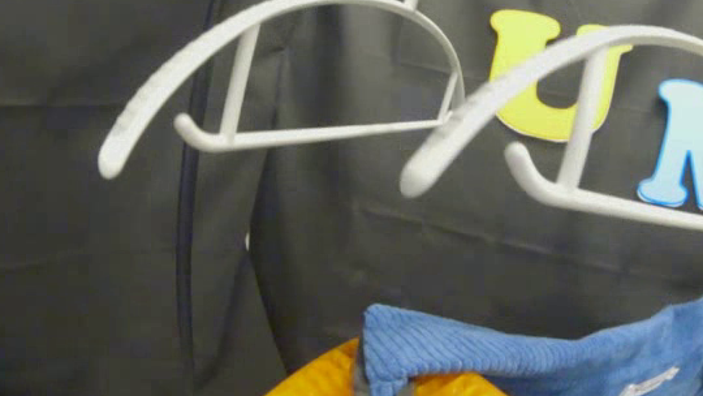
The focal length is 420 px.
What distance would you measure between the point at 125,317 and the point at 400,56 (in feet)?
3.554

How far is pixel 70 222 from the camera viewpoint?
0.771 metres

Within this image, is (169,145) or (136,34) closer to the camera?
(136,34)

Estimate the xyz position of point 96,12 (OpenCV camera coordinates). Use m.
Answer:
(-0.532, -0.394, 0.651)

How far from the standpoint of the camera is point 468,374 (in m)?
0.118

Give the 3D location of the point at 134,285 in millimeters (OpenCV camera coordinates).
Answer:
(-558, 282, 961)

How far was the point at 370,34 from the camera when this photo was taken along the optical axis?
1.017m

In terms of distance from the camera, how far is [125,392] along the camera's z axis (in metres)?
0.984

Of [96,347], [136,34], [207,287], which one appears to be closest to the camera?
[136,34]

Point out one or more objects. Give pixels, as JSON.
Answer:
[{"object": "blue garment", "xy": [589, 366]}]

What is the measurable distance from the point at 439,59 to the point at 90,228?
976 millimetres

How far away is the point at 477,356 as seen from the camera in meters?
0.122

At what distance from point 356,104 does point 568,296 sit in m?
0.776

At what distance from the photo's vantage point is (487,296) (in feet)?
3.217

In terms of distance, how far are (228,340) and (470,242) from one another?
83.5 centimetres

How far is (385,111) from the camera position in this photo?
1.046 meters

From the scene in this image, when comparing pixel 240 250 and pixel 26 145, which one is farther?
pixel 240 250

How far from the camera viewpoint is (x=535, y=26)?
881 mm
